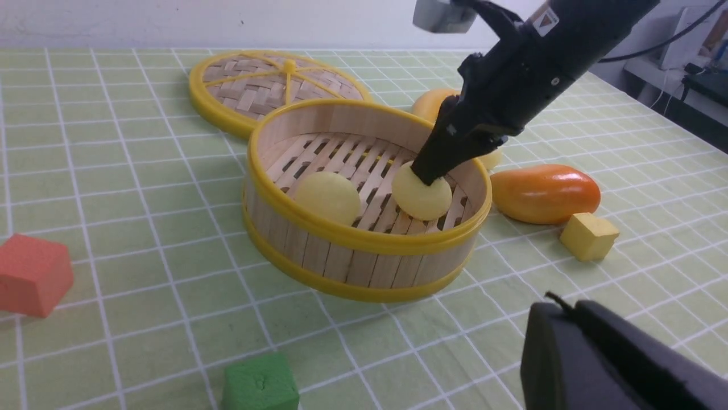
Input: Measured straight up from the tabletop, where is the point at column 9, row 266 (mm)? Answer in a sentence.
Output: It's 37 millimeters up.
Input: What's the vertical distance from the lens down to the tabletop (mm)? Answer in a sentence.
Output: It's 294 millimeters up.
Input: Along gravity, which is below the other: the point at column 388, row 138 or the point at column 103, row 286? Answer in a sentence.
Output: It's the point at column 103, row 286.
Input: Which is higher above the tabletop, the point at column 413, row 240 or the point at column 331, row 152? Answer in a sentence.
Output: The point at column 413, row 240 is higher.
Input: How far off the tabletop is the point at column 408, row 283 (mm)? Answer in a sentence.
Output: It's 19 millimeters up.
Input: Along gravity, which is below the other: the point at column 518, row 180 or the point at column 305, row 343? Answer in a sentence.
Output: It's the point at column 305, row 343.
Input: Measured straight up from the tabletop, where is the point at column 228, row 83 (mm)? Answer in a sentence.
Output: It's 25 millimeters up.
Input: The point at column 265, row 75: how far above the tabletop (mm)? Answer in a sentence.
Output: Its height is 32 millimeters.
